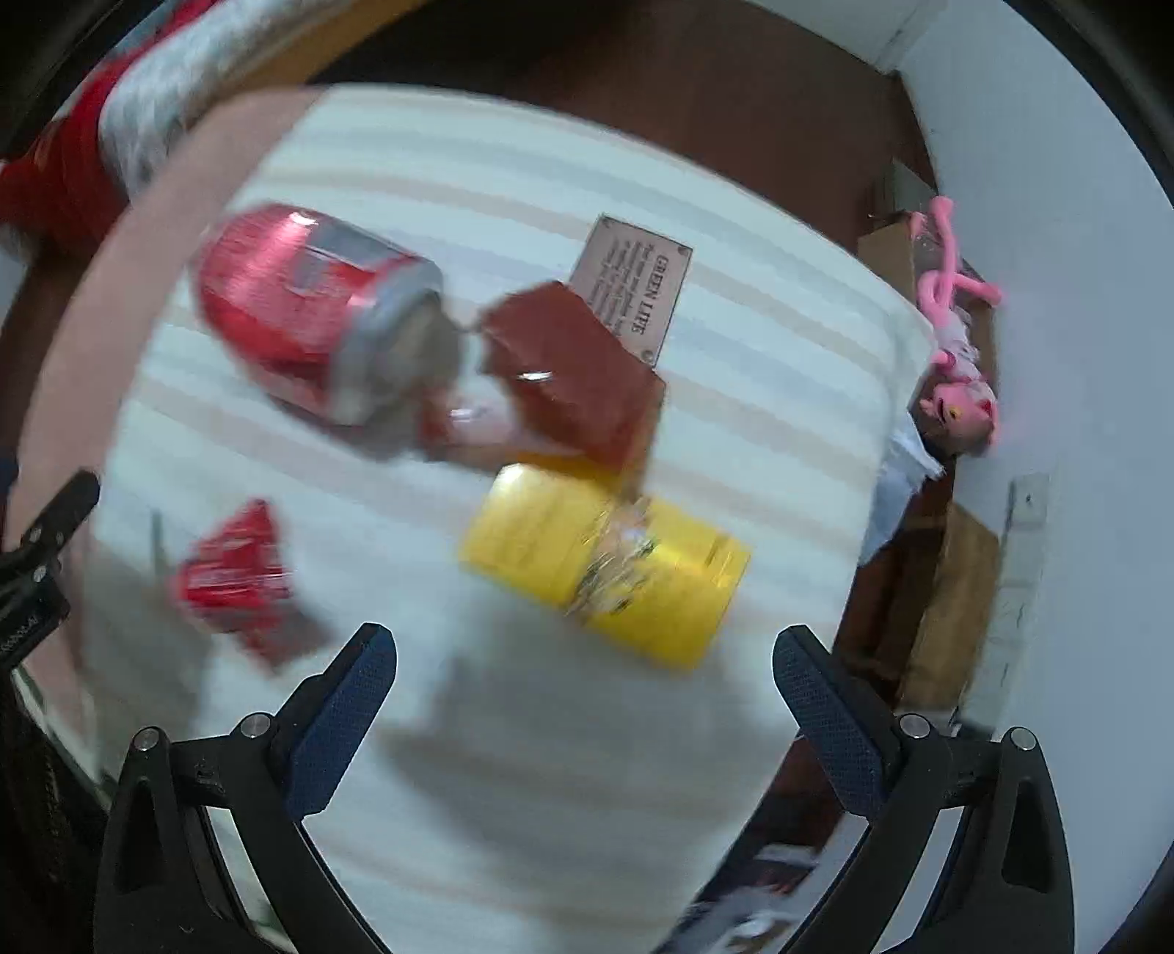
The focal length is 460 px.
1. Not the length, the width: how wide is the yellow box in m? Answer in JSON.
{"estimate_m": 0.049}
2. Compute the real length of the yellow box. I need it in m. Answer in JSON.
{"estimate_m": 0.104}
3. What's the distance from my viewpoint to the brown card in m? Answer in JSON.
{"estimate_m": 0.193}
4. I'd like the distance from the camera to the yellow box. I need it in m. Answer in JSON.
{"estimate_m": 0.170}
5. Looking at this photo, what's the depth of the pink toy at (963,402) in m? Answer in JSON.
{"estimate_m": 0.462}
